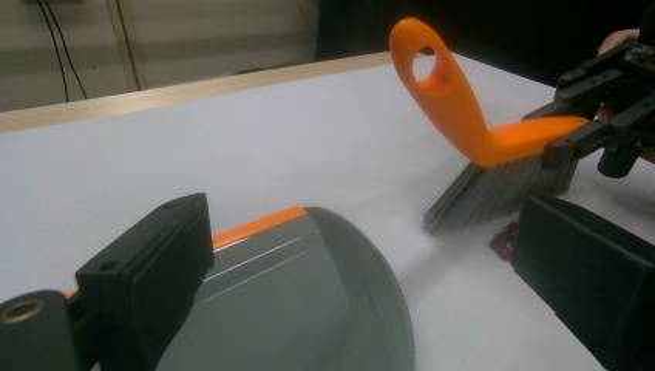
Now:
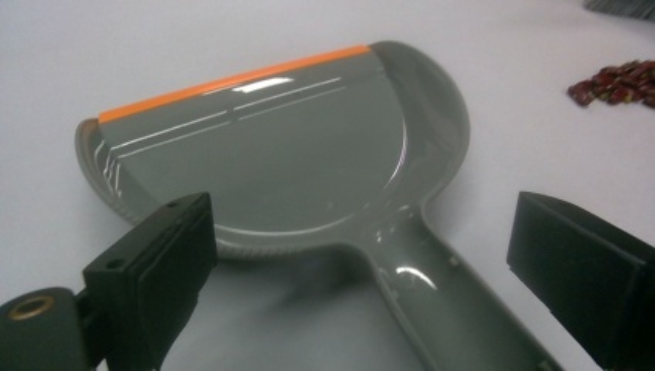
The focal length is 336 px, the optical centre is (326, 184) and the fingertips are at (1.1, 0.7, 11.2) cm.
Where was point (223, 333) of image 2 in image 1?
out of view
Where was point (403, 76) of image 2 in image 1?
[338, 241]
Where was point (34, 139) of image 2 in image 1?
out of view
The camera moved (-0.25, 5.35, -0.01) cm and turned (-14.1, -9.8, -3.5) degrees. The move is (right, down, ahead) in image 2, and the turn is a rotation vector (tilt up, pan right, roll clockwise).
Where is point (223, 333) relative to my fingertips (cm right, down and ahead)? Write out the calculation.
Same point in image 1: out of view, so can't triangulate
Estimated depth ≈ 12.2 cm
Right of the camera = (x - centre x) * depth / focal length = (223 - 326) * 12.2 / 336 = -3.7 cm
Down from the camera = (y - centre y) * depth / focal length = (333 - 184) * 12.2 / 336 = 5.4 cm
Offset = (right, down, depth) - fingertips = (-3.7, 5.4, 12.2) - (1.1, 0.7, 11.2) = (-4.8, 4.7, 1.0) cm
Between the fingers? no
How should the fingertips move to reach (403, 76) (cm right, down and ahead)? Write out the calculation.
Same point in image 1: (338, 241)
Lens distortion: small
Corrected for the turn = (338, 241) rotated by (14.1, 9.8, 3.5) degrees = (395, 160)
Shift in y = 160 - 76 = 84 px
Pixels from centre = 160 - 184 = -24 px
Depth = (focal length * move down - pixels from centre * move ahead) / shift = (336 * 5.35 - (-24) * (-0.01)) / 84 = (1797.6 - 0.24) / 84 = 1797.36 / 84 = 21.4 cm
Right of the camera = (x - centre x) * depth / focal length = (403 - 326) * 21.4 / 336 = 4.9 cm
Down from the camera = (y - centre y) * depth / focal length = (76 - 184) * 21.4 / 336 = -6.9 cm
Offset = (right, down, depth) - fingertips = (4.9, -6.9, 21.4) - (1.1, 0.7, 11.2) = (3.8, -7.6, 10.2) cm
Between the fingers? no
